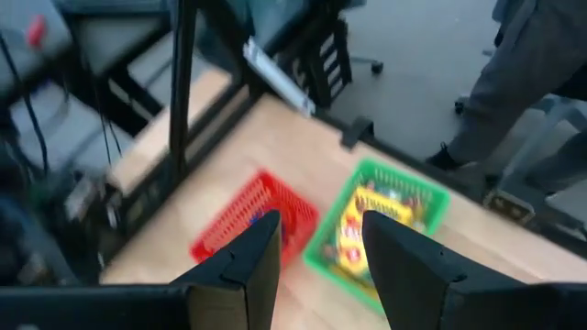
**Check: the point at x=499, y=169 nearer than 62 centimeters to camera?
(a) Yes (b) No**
b

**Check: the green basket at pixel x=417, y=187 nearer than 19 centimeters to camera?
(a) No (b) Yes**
a

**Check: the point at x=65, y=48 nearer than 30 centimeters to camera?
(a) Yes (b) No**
b

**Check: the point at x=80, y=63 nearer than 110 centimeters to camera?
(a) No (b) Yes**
b

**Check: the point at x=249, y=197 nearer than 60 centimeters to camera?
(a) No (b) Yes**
b

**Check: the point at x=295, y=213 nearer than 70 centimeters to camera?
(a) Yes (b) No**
a

